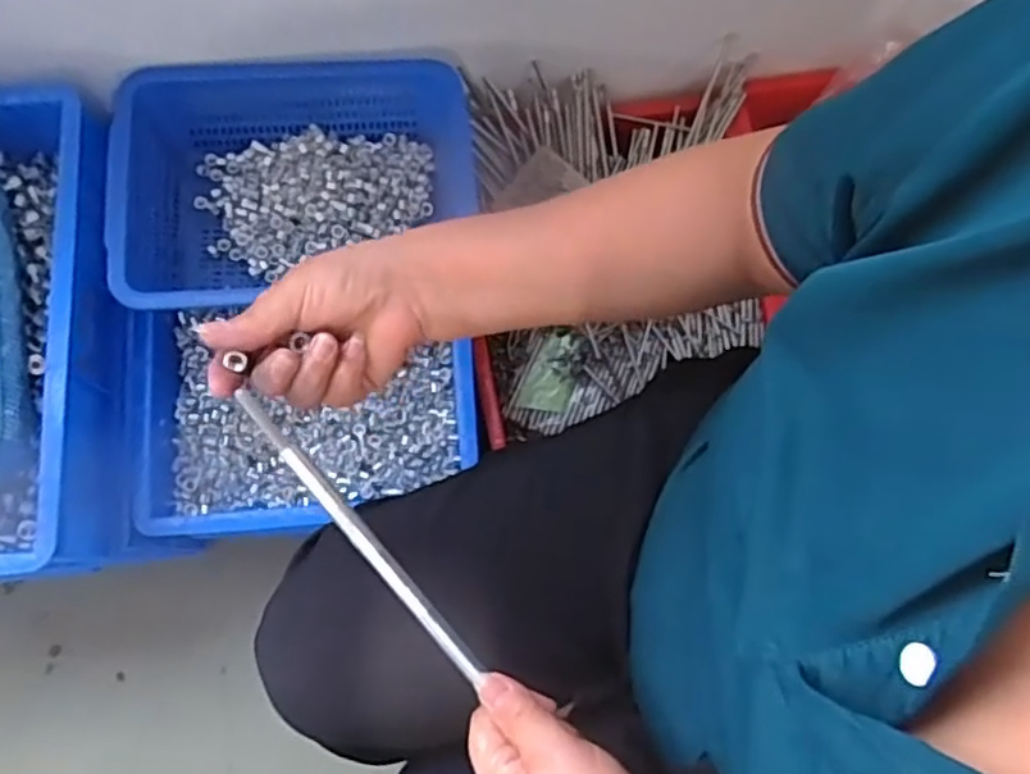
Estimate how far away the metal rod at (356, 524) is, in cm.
42.0
